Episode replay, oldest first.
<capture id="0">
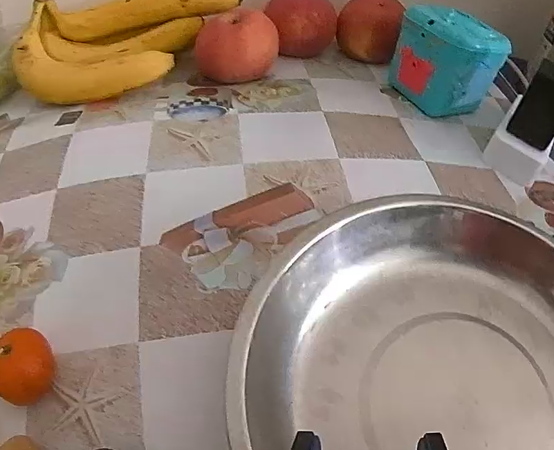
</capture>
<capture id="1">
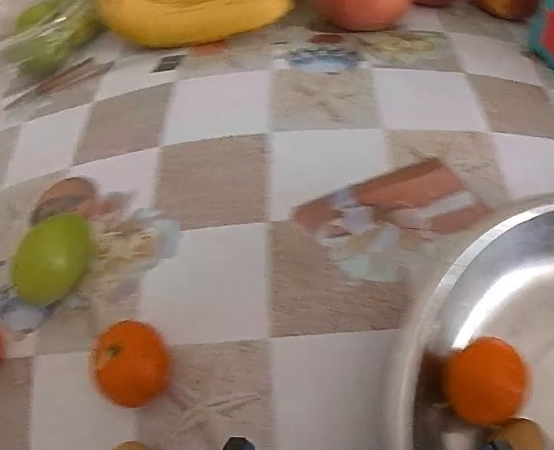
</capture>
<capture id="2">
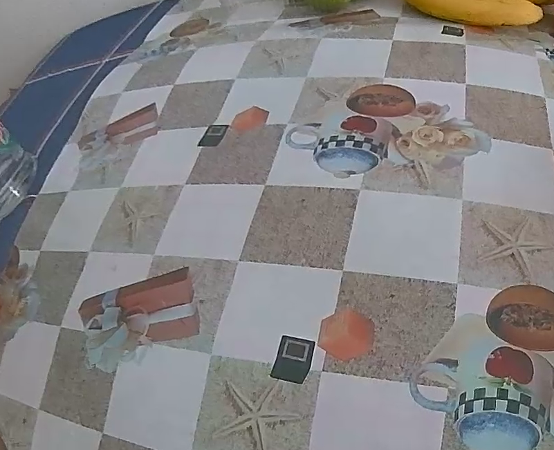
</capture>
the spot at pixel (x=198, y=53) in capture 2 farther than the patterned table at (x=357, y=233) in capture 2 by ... 17.1 cm
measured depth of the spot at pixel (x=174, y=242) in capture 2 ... 29.5 cm
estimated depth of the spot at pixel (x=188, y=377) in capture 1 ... 18.3 cm
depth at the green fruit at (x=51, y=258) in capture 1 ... 19.4 cm
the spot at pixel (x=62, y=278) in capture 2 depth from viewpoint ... 31.1 cm
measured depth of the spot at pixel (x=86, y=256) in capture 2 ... 31.5 cm
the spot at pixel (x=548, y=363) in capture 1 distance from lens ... 16.4 cm
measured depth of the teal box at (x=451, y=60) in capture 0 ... 31.4 cm
